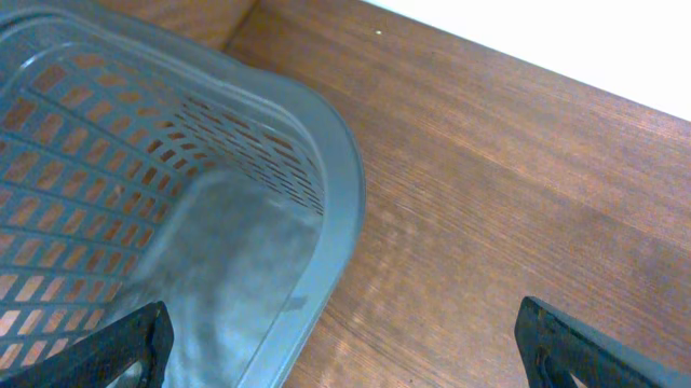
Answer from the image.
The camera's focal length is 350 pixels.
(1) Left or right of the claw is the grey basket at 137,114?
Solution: Left
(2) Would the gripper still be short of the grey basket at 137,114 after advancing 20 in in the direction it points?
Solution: Nope
